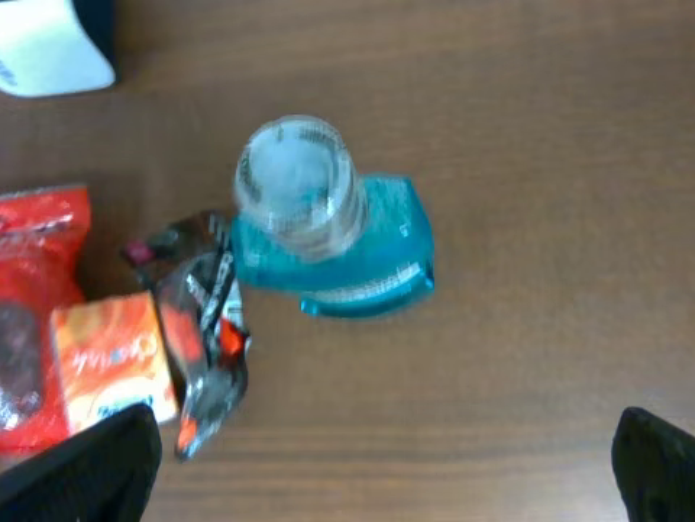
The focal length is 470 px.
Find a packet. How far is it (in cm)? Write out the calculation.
Location: (3, 241)
Endpoints: (7, 196), (7, 453)
Apparent size = 453 − 196 = 257 px
Real size ≈ 15.6 cm
Depth = focal length × real size ÷ apparent size = 470 × 15.6 ÷ 257 = 28.5 cm
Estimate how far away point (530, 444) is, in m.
0.268
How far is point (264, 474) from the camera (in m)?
0.277
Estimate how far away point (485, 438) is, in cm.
27.1
